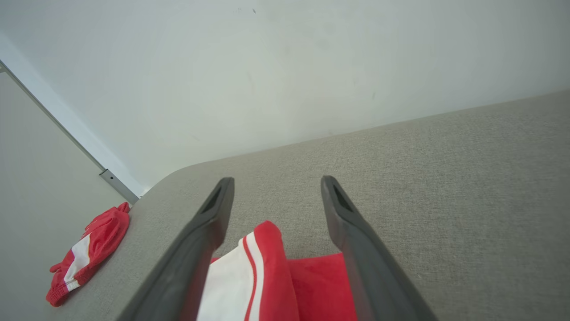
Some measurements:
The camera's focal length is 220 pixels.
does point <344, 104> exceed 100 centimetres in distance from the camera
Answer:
no
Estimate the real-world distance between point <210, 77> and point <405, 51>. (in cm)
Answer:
45.7 centimetres
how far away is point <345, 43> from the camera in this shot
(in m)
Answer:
0.426 metres
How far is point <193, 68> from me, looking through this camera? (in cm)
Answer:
58.1 centimetres
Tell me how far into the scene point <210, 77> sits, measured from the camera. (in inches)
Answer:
22.9 inches
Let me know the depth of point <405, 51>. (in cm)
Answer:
40.2 centimetres
